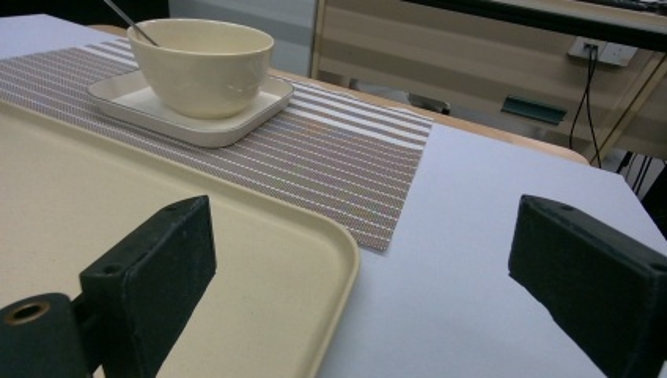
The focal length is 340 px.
Q: Is the bowl at pixel (203, 63) farther from the camera than the spot at pixel (84, 109)? Yes or no?
A: No
Q: Is the spot at pixel (77, 90) farther from the camera than the spot at pixel (445, 336)? Yes or no?
A: Yes
Q: Is the spot at pixel (115, 111) farther from the camera than the spot at pixel (331, 300)? Yes or no?
A: Yes
